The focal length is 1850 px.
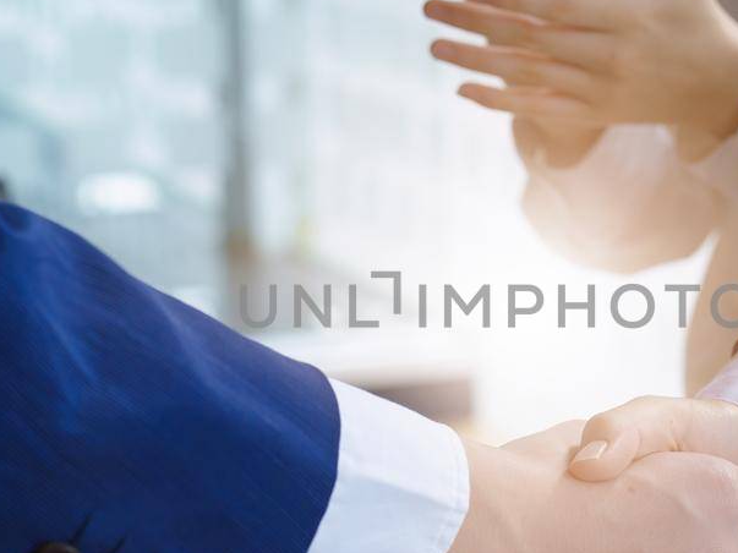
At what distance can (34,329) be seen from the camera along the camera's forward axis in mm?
796

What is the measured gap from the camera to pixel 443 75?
3.52 metres

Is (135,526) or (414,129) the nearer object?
(135,526)

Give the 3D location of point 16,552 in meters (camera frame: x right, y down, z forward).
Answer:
(-0.15, 0.12, 0.80)

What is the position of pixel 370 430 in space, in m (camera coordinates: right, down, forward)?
(0.00, 0.08, 0.92)

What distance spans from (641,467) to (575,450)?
46 millimetres

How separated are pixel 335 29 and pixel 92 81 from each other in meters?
0.46

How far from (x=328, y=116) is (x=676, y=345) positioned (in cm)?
92

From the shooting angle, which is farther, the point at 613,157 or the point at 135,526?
the point at 613,157

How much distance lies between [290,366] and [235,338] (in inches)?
1.2

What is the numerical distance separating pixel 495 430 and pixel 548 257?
21.2 inches

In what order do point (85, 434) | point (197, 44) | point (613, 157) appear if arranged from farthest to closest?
1. point (197, 44)
2. point (613, 157)
3. point (85, 434)

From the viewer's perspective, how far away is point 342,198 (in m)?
3.55

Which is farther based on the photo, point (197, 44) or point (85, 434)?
point (197, 44)

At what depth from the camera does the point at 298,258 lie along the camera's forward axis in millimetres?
3542

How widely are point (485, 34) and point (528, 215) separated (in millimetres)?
371

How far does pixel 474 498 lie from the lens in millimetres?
986

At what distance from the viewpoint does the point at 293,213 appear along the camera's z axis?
139 inches

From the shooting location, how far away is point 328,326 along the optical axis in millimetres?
3320

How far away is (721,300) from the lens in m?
1.54

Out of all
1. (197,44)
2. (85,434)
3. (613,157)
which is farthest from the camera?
(197,44)

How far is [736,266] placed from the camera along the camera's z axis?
1.54m

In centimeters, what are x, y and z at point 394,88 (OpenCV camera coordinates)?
(5, -36, 353)
